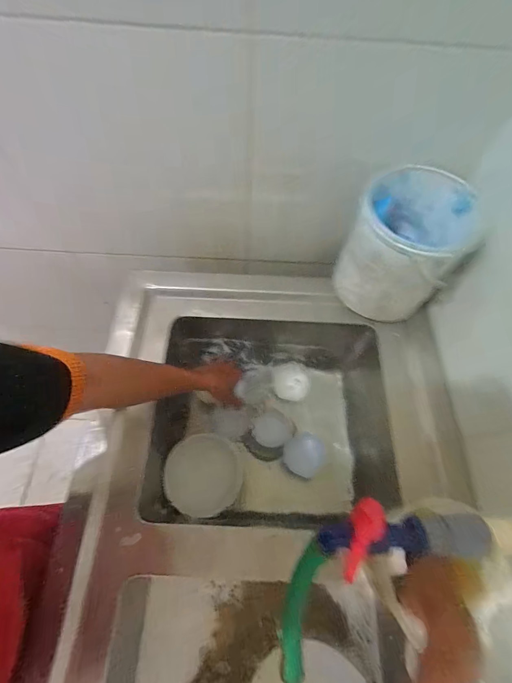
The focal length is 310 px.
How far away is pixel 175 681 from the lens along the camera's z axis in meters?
0.511

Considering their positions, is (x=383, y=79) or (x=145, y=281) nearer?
(x=383, y=79)

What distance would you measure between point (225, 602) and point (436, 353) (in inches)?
23.45

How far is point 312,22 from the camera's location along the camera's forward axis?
0.255m

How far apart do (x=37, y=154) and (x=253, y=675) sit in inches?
38.63

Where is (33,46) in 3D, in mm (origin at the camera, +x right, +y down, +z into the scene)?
(-284, -378, 397)

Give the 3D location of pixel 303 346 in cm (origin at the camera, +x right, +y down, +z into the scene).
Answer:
(11.0, 1.1, 71.0)

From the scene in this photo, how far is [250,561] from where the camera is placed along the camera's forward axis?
0.431m

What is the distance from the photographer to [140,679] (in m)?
0.506

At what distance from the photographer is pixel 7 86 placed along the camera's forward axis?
0.463m

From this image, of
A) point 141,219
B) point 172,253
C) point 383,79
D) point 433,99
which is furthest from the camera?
point 172,253

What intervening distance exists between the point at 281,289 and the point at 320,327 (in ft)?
0.417

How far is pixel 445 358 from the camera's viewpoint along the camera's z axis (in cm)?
56.9

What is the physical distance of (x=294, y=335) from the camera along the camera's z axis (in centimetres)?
69.2

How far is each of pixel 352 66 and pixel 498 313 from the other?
0.438 m

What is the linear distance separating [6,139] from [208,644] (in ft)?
3.105

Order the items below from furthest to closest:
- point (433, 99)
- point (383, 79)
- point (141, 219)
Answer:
point (141, 219), point (433, 99), point (383, 79)

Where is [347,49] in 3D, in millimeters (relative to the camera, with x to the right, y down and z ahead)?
(90, -287, 305)

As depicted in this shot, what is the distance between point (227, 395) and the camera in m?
0.596

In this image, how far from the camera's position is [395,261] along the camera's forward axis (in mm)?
457

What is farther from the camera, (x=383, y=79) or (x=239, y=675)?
(x=239, y=675)

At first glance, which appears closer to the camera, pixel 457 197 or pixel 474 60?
pixel 474 60

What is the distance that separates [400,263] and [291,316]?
224mm
